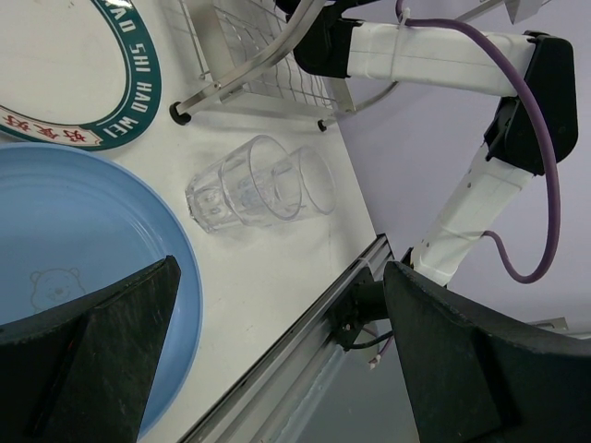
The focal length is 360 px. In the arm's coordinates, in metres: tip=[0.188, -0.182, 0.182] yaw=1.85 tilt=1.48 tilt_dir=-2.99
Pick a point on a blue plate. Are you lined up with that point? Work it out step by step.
Blue plate: at (83, 223)
Going straight down, the gripper lands at: (66, 324)
Error right in the image ≈ -0.013 m, after correcting for the viewing angle (in raw pixels, the point is right of the landing spot)
Error up in the image ≈ 0.068 m
Image right, in the arm's axes = (cos(yaw), sin(yaw)) = (cos(1.85), sin(1.85)) = (-0.276, 0.961)
Image up, in the arm's axes = (-sin(yaw), cos(yaw)) = (-0.961, -0.276)
Move = error right · image right + error up · image up = -0.013 · (-0.276, 0.961) + 0.068 · (-0.961, -0.276) = (-0.062, -0.031) m
Goal = tip + move = (0.188, -0.182) + (-0.062, -0.031) = (0.126, -0.213) m
Length of the move = √((-0.062)² + (-0.031)²) = 0.069 m
Lined up (within 0.02 m)? 0.069 ≥ 0.02, so no
